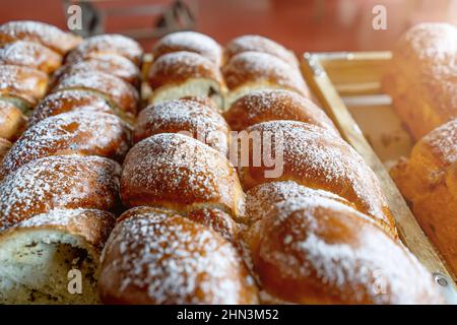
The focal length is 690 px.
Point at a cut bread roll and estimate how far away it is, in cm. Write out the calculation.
Pixel: (185, 78)
Endpoints: (148, 74), (222, 81)
Size in the image = sqrt((222 - 148)**2 + (81 - 74)**2) = 74 px
Actual size ~ 8.0 cm
Distance = focal length * actual size / size in the image = 690 * 8.0 / 74 = 74.6 cm
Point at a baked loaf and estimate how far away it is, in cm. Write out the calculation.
Pixel: (331, 253)
Endpoints: (250, 226), (441, 298)
Size in the image = sqrt((441 - 250)**2 + (298 - 226)**2) = 204 px
Actual size ~ 13.7 cm
Distance = focal length * actual size / size in the image = 690 * 13.7 / 204 = 46.3 cm
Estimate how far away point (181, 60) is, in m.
0.76
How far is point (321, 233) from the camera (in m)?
0.47
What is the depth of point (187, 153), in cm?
55.8
